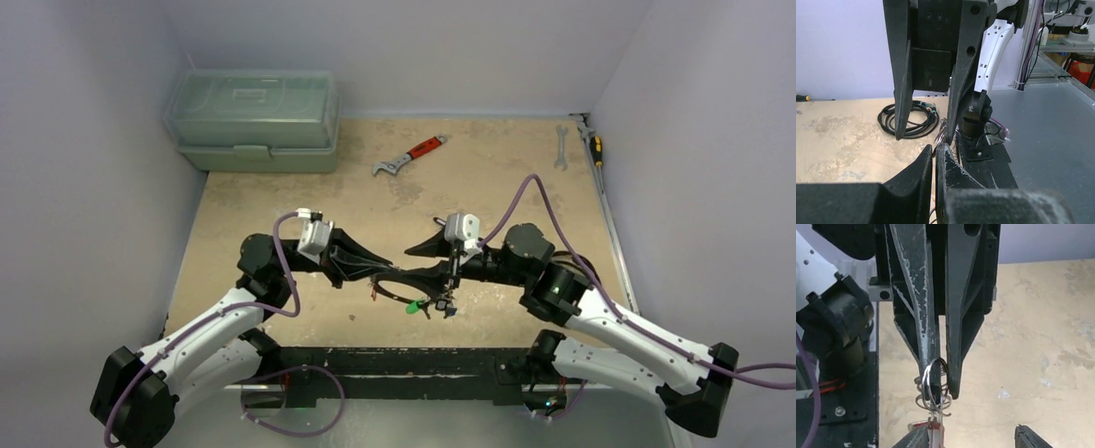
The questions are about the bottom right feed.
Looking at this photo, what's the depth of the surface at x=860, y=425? roughly 18.8 in
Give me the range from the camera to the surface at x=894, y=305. roughly 8.4 in
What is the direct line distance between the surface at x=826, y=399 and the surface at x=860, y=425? roughly 2.6 in
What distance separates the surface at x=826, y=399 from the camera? roughly 19.8 in
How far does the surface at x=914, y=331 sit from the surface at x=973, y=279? roughly 1.8 in
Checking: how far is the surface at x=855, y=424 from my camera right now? roughly 18.9 in
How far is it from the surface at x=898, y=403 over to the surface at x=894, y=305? roughly 12.5 in
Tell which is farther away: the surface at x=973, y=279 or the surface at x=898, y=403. the surface at x=898, y=403
